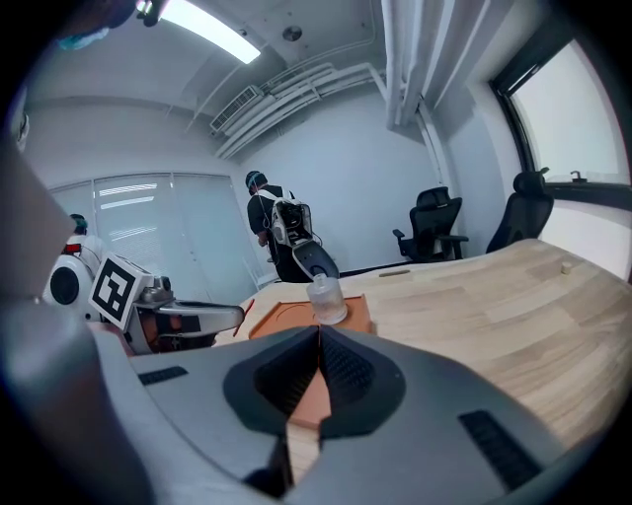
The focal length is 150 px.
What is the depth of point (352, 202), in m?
2.02
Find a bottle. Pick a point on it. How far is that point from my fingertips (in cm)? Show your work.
Where the fingertips would meet: pixel (308, 321), depth ≈ 10.7 cm
Bottle: pixel (328, 304), depth ≈ 27.1 cm
Ahead = object depth - fingertip depth = 27.1 - 10.7 = 16.4 cm
Right of the fingertips ≈ 2.6 cm
Down from the fingertips ≈ 4.6 cm
Straight-line distance = √(ahead² + right² + down²) = √(16.4² + 2.6² + 4.6²) = 17.2 cm
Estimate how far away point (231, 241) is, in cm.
224.6
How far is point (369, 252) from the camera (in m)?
2.12
